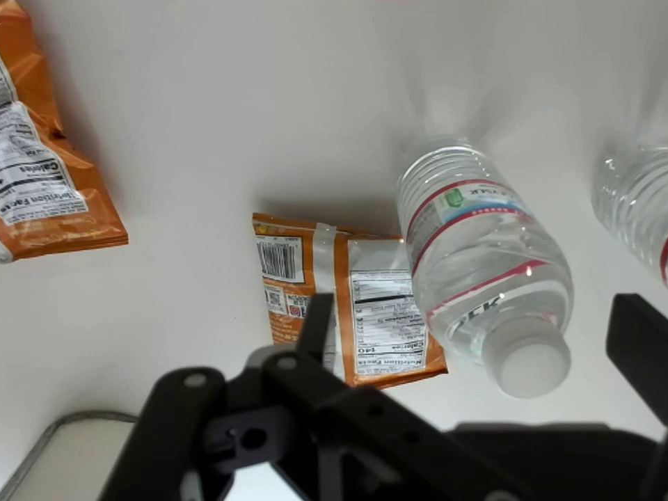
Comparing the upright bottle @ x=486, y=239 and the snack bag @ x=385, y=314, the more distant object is the snack bag.
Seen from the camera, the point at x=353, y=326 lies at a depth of 35 cm.
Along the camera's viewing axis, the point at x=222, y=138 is 33 cm out.
